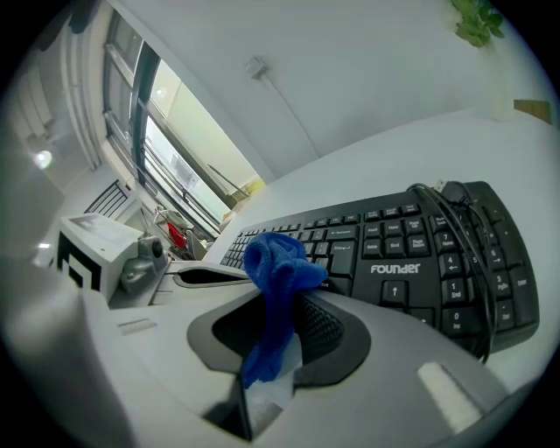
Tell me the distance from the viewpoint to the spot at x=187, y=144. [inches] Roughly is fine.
48in
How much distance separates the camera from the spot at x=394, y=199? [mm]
116mm
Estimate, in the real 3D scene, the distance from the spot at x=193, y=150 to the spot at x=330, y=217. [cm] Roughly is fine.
173cm
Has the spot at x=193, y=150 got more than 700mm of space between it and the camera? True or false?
True
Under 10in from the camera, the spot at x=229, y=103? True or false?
False
